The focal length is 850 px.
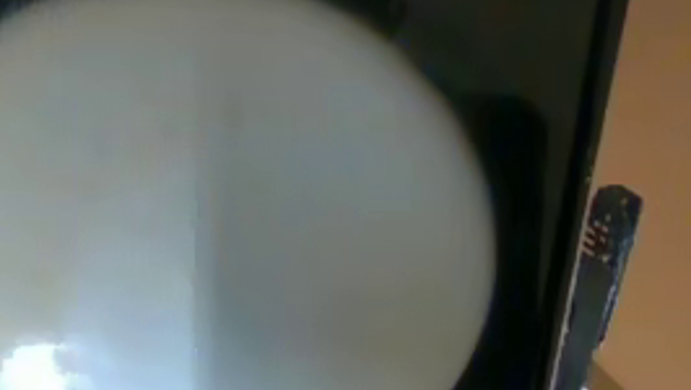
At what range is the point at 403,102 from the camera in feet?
0.244

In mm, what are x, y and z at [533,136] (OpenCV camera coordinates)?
(16, -5, 78)

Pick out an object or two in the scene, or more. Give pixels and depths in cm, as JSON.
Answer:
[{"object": "phone", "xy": [190, 289], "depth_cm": 7.6}]

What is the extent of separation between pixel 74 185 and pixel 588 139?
4.6 centimetres

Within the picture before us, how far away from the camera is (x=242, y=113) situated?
0.235 feet

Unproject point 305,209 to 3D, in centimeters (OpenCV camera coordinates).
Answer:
(-0.4, 0.1, 7.6)

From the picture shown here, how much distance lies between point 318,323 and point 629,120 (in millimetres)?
852

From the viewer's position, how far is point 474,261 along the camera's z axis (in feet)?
0.266

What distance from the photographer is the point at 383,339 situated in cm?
8.2

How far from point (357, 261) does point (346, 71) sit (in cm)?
1.8

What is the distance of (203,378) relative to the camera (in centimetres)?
8.0

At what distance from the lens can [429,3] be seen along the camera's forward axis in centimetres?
7.2

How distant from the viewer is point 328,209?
7.6cm

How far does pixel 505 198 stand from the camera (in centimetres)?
8.0
